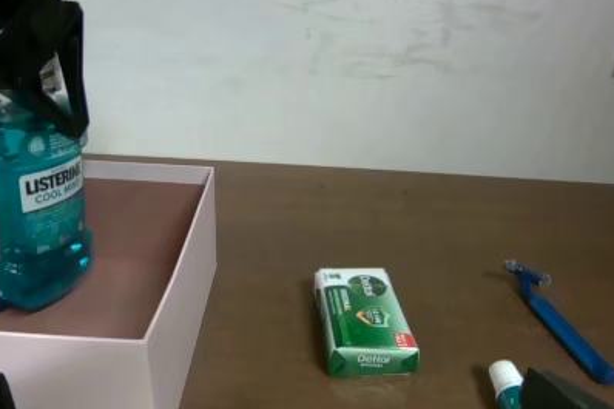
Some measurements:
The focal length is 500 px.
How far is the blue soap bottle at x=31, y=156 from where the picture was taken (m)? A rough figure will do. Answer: 0.30
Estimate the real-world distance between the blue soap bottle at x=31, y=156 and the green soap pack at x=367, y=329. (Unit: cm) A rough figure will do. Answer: 23
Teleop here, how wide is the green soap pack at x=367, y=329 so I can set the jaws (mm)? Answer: 55
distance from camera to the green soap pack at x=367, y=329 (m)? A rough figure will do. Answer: 0.32
